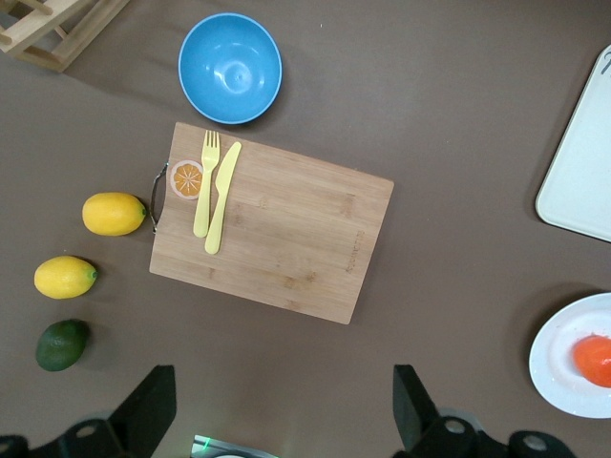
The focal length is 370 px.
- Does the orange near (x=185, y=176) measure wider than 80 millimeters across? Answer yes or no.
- No
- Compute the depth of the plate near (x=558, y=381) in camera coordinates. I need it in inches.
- 24.1 inches
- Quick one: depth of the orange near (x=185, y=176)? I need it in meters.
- 0.543 meters
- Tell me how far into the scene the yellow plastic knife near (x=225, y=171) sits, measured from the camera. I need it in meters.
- 0.541 meters
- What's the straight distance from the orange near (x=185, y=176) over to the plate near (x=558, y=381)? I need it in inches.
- 27.1 inches
